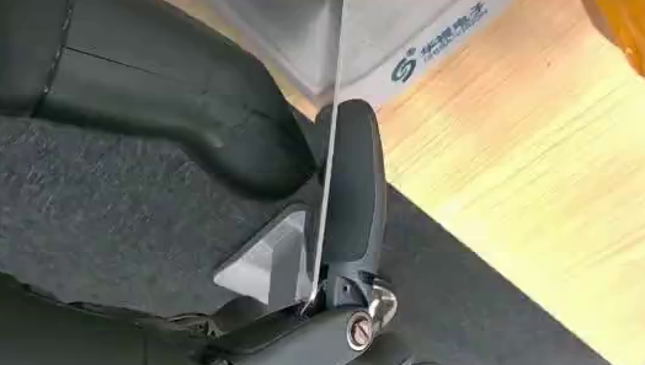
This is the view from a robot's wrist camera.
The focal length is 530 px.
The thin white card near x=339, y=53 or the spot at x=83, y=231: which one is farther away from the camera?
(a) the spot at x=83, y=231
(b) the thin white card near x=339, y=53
(a) the spot at x=83, y=231
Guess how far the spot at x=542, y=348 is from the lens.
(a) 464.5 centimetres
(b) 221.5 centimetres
(b) 221.5 centimetres
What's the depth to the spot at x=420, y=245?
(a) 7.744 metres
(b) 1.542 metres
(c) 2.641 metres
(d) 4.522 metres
(b) 1.542 metres
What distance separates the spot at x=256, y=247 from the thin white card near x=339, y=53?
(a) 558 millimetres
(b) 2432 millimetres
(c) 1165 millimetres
(c) 1165 millimetres
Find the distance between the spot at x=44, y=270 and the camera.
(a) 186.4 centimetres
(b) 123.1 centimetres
(b) 123.1 centimetres
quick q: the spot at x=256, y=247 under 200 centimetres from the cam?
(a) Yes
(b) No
(a) Yes
